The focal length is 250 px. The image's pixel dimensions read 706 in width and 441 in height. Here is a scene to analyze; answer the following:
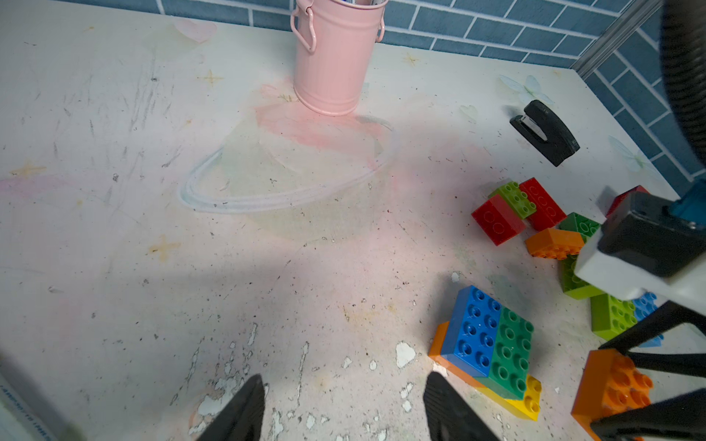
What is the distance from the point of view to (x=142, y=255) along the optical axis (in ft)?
0.70

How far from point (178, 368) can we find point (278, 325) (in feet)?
0.25

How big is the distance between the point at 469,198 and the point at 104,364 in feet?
1.29

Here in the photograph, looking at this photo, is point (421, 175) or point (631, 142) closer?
point (421, 175)

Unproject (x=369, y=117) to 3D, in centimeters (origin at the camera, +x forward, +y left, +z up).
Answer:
(34.6, -3.4, 15.4)

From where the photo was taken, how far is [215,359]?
0.19 meters

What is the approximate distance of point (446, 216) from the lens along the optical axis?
1.000 feet

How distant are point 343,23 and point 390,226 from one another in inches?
7.76

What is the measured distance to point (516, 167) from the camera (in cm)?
37.6

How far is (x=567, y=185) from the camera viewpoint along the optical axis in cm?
38.7

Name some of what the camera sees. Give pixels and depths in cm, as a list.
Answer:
- pink cup [331,65]: 27.8 cm

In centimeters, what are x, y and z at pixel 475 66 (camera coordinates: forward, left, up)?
(47.5, -25.0, 30.4)

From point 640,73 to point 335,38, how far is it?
0.69m

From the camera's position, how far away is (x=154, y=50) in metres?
0.31

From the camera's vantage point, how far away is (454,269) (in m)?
0.28

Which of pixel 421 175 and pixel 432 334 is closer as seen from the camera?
pixel 432 334

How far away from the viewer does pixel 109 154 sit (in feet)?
0.80

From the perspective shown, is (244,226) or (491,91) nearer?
(244,226)
